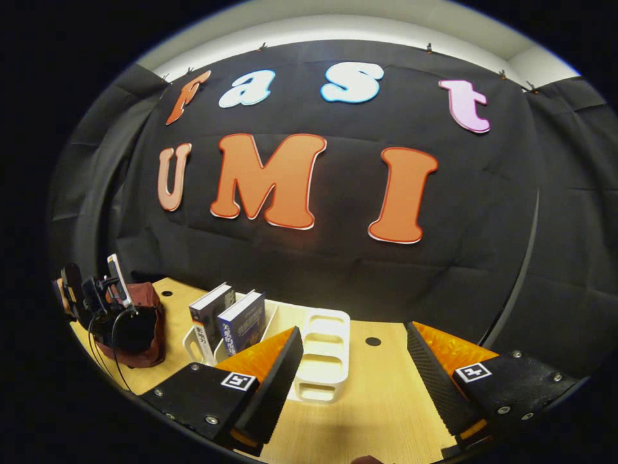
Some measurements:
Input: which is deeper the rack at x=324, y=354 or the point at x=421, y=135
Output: The point at x=421, y=135
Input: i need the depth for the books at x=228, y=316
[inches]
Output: Roughly 13 inches
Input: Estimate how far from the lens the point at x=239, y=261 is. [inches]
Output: Roughly 28 inches
